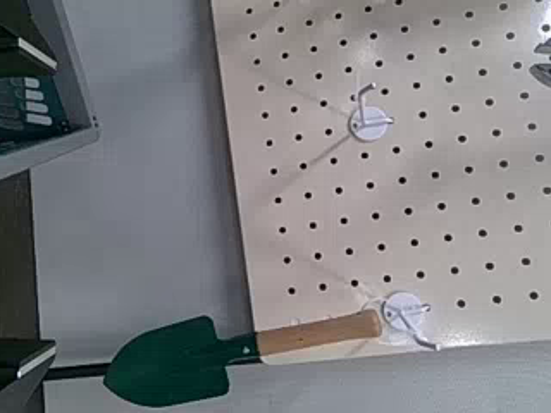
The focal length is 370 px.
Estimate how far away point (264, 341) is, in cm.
27.7
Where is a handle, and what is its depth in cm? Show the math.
Pixel: (357, 326)
Edges: (258, 346), (379, 322)
Apparent size = sqrt((379 - 258)^2 + (346 - 322)^2) = 123 px
Actual size ≈ 8.9 cm
Distance from the camera = focal length * actual size / apparent size = 370 * 8.9 / 123 = 26.8 cm
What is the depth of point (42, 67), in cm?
12.3
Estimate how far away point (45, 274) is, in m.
0.435
